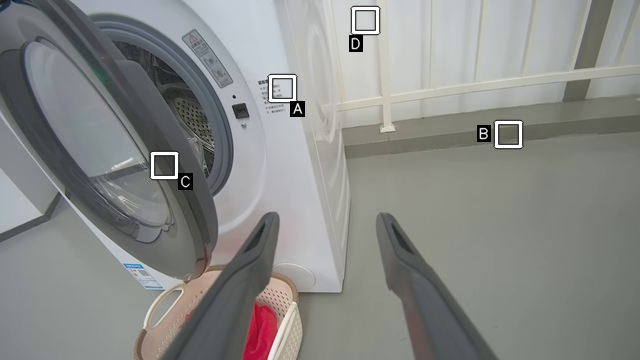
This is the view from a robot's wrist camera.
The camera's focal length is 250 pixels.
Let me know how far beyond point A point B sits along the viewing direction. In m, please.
My estimate is 0.73 m.
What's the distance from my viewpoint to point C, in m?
Its depth is about 0.24 m.
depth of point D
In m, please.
I'd say 1.04 m.
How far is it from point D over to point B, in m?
0.82 m
